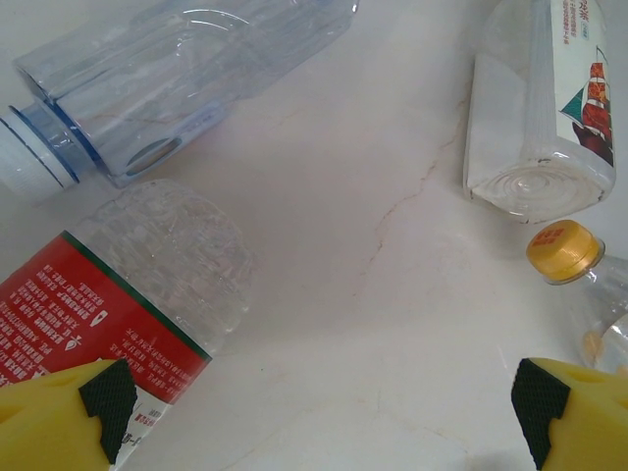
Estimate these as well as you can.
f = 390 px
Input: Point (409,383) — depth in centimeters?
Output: approx. 19.0 cm
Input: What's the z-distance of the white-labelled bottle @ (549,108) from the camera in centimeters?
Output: approx. 17.9 cm
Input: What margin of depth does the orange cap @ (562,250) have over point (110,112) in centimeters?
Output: approx. 4.7 cm
